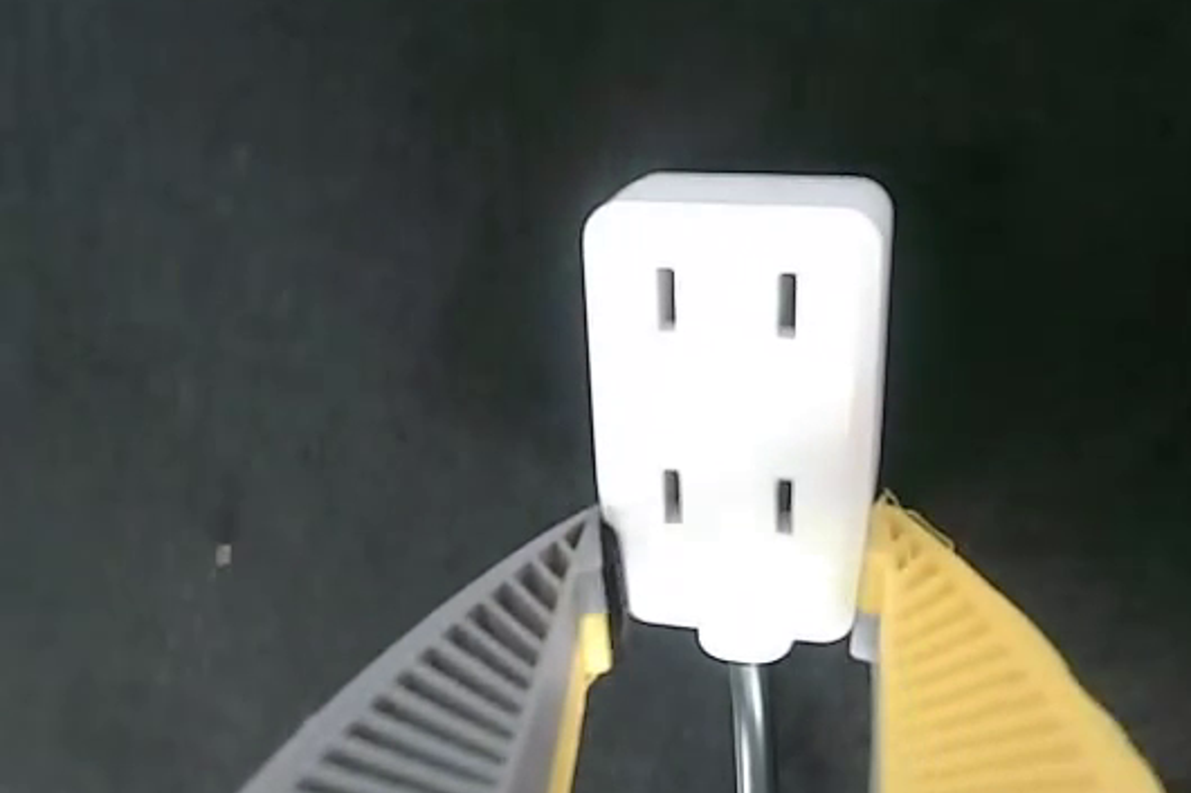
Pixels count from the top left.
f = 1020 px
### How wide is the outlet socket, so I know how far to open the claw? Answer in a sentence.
The estimated width of the outlet socket is 3.0 cm.

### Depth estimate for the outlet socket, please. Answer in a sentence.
The estimated depth of the outlet socket from the camera is 10.2 cm.

